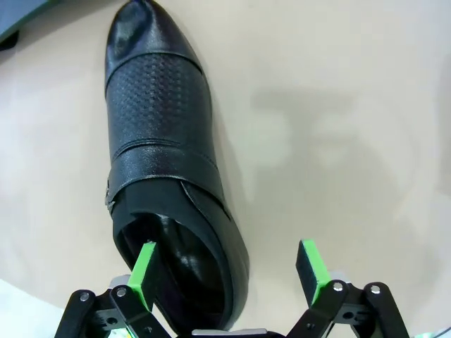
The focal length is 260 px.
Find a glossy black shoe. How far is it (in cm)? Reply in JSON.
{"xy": [165, 196], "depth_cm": 12.5}
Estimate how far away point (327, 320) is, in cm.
7.5
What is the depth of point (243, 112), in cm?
20.5
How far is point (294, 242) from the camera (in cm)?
22.0
